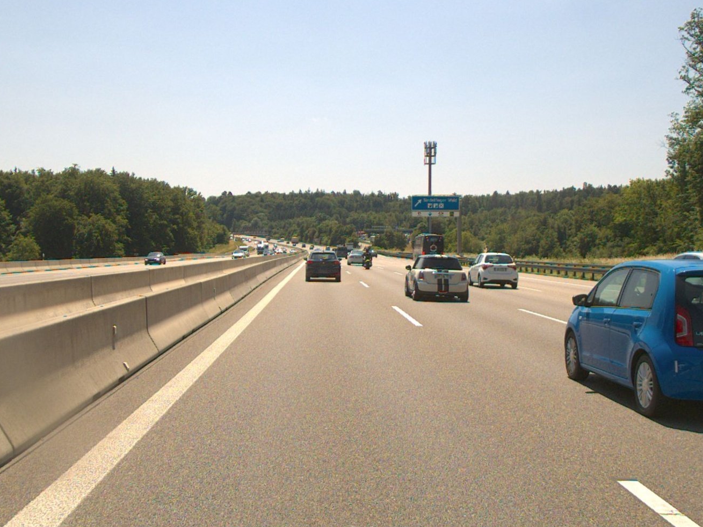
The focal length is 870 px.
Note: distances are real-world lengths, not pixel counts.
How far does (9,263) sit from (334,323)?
183 ft

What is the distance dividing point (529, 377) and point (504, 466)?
464 cm

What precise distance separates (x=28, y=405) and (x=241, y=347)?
6.80 meters

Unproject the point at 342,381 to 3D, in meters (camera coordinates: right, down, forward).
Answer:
(-0.10, 1.34, 10.34)

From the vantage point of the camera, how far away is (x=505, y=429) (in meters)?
7.57

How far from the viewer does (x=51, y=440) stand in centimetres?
695

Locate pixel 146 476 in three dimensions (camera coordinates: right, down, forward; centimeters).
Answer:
(-137, 136, 582)

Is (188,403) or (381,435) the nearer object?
(381,435)

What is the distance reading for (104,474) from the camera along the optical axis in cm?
593

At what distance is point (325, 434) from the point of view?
730 centimetres

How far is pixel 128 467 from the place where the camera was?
6131 millimetres

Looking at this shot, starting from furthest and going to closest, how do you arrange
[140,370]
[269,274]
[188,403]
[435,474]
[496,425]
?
1. [269,274]
2. [140,370]
3. [188,403]
4. [496,425]
5. [435,474]

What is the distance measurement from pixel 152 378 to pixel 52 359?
2.68 m

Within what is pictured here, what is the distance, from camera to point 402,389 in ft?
31.8

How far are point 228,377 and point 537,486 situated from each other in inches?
208

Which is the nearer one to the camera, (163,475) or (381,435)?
(163,475)

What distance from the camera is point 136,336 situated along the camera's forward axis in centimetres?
1125

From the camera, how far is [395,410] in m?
8.44

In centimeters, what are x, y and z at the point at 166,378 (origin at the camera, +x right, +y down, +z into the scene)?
(-219, 130, 1028)

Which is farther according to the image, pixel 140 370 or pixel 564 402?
pixel 140 370

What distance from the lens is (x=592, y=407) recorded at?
876cm

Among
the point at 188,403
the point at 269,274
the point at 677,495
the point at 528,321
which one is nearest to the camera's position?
the point at 677,495

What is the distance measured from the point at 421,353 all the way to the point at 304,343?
7.10 feet
